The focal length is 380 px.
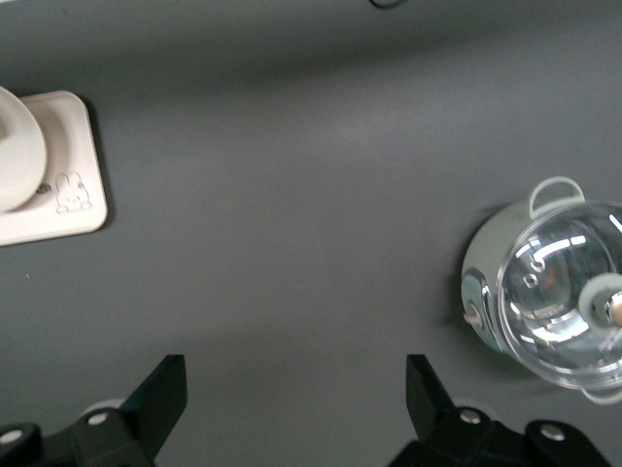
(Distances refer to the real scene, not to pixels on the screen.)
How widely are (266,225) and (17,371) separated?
1.652 feet

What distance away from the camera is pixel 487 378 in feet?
2.069

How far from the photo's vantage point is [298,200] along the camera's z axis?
608 mm

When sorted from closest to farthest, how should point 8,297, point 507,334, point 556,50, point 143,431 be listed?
point 143,431, point 507,334, point 556,50, point 8,297

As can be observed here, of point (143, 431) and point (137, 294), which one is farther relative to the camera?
point (137, 294)

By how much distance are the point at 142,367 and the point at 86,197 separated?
300mm

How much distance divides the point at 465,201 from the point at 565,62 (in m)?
0.261

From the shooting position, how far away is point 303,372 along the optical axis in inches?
25.05

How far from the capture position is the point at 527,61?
1.901ft

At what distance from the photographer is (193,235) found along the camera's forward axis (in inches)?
24.31

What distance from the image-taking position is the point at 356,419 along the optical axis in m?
0.643

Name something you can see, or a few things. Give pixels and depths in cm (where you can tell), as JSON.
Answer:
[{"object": "glass lid", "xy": [560, 286]}, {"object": "tray", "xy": [67, 199], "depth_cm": 61.4}]

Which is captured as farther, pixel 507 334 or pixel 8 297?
pixel 8 297

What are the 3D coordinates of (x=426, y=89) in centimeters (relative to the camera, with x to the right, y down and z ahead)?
(17.6, -22.9, 58.7)

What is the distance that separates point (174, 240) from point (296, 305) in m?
0.229

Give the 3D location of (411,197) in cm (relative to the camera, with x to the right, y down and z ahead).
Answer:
(15.7, -6.1, 60.4)

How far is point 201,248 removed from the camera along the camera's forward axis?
2.032ft

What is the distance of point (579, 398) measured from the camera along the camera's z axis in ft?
2.070
